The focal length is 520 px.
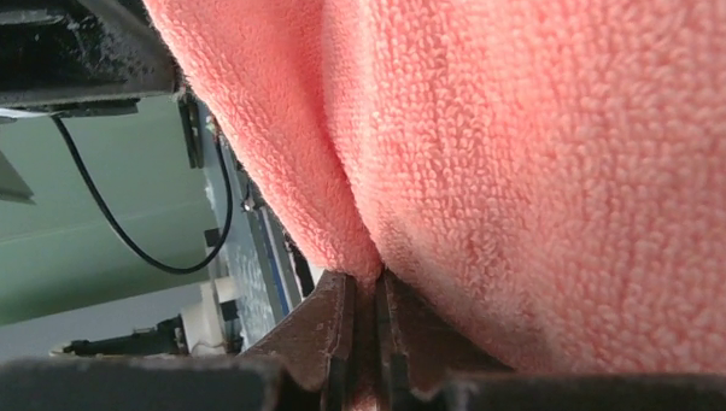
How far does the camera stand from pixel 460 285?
95mm

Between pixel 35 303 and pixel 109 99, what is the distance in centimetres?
207.9

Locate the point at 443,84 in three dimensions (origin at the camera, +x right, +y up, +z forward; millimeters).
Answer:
(13, 20, 84)

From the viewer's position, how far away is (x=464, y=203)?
0.287ft

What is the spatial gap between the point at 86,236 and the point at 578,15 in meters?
1.86

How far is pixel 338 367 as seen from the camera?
0.07 meters

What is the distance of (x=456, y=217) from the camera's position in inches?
3.53

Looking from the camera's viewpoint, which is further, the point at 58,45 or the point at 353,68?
the point at 58,45

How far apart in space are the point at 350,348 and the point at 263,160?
0.172 ft

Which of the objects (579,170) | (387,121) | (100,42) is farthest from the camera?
(100,42)

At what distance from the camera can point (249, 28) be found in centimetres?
11.2

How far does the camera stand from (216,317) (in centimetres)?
91.6

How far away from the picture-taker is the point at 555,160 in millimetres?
70

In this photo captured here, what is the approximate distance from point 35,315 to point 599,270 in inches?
89.94

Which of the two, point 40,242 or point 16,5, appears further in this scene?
point 40,242

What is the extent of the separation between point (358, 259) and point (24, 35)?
123 mm

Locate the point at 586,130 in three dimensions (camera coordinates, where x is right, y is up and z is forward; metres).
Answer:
(0.028, 0.010, 0.065)

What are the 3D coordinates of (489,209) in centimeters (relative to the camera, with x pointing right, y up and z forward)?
(2.0, -0.1, 8.4)

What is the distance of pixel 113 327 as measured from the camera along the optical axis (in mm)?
1923

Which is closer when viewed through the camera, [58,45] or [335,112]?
[335,112]

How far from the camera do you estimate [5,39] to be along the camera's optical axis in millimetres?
156

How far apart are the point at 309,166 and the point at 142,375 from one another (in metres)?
0.08

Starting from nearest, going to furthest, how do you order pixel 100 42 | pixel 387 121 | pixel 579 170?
1. pixel 579 170
2. pixel 387 121
3. pixel 100 42
